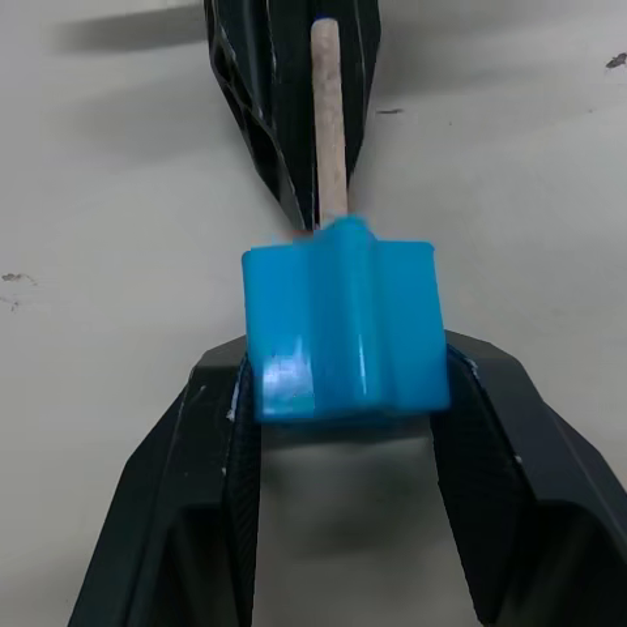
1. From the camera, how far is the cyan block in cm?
7.3 centimeters
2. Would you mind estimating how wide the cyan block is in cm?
3.1 centimeters
